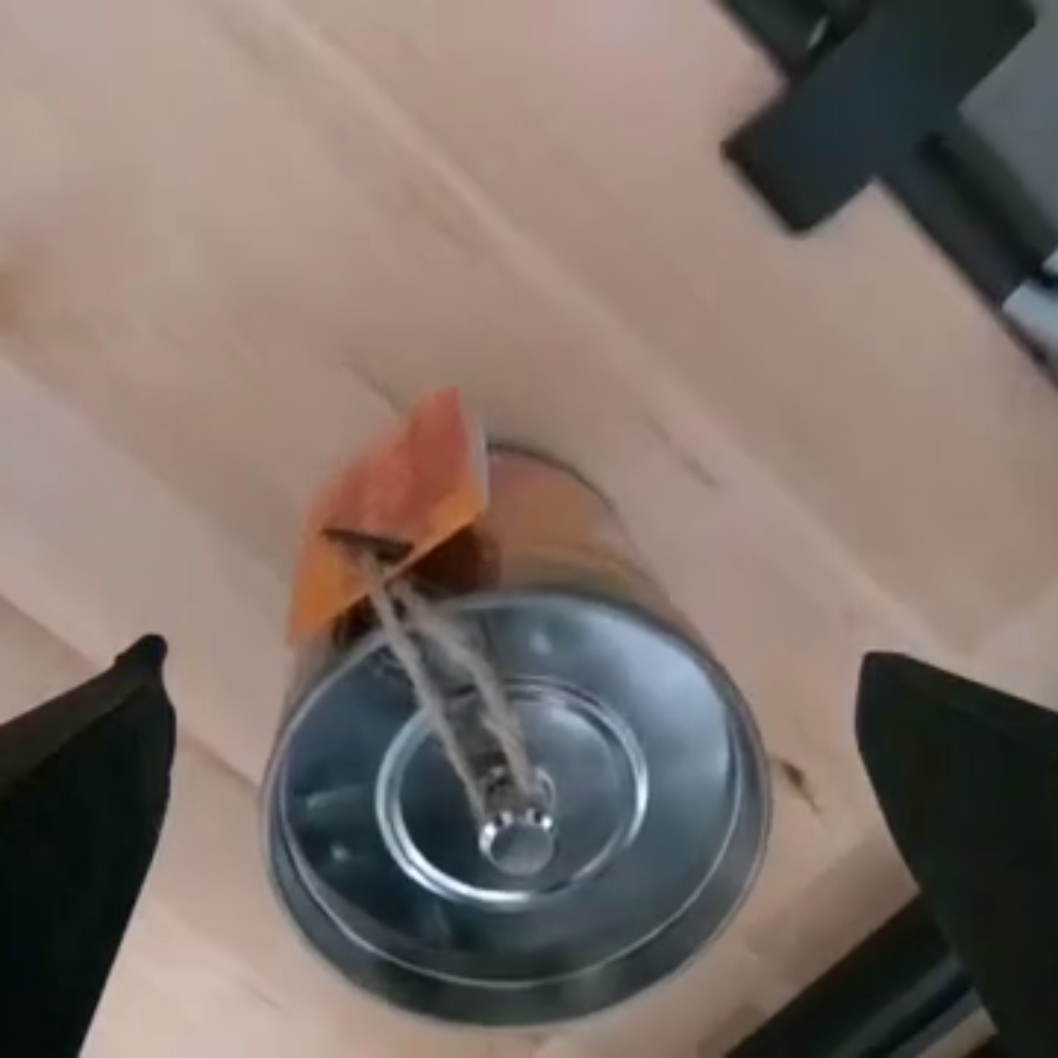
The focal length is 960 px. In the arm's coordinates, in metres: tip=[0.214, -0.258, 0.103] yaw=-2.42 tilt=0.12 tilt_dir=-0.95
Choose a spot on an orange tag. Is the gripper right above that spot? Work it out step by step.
Orange tag: at (389, 515)
Going straight down, the gripper lands at: (514, 639)
Gap right in the image ≈ -0.018 m
Gap up in the image ≈ 0.014 m
Image right, in the arm's axes = (cos(yaw), sin(yaw)) = (cos(-2.42), sin(-2.42)) = (-0.751, -0.661)
Image up, in the arm's axes = (-sin(yaw), cos(yaw)) = (0.661, -0.751)
Move = gap right × image right + gap up × image up = -0.018 × (-0.751, -0.661) + 0.014 × (0.661, -0.751) = (0.023, 0.001) m
Target = tip + move = (0.214, -0.258) + (0.023, 0.001) = (0.237, -0.257) m
Distance to move = √(0.023² + 0.001²) = 0.023 m
Lined up (within 0.02 m)? 0.023 ≥ 0.02, so no
